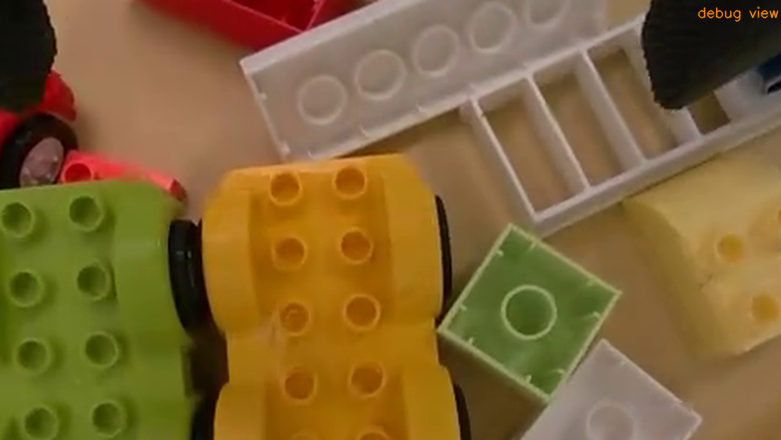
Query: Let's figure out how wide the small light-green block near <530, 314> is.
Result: A gripper closing on the small light-green block near <530, 314> needs an opening of about 33 mm.
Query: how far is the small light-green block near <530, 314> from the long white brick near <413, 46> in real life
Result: The long white brick near <413, 46> and the small light-green block near <530, 314> are 76 mm apart.
